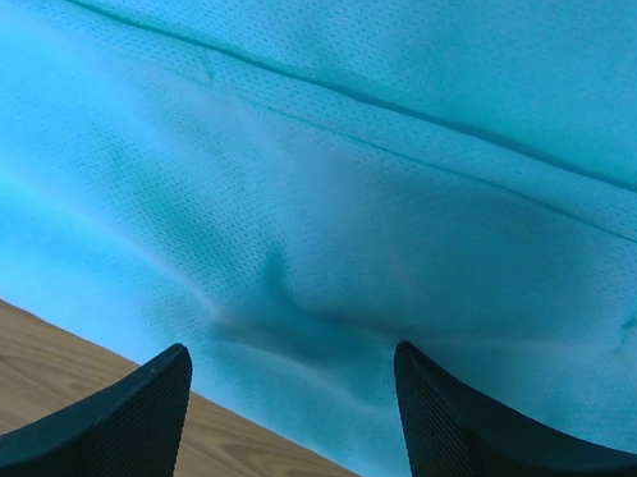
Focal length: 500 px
What's the approach-axis offset to the turquoise cloth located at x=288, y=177 from the fingertips in cm? Just the number.
Answer: 2.5
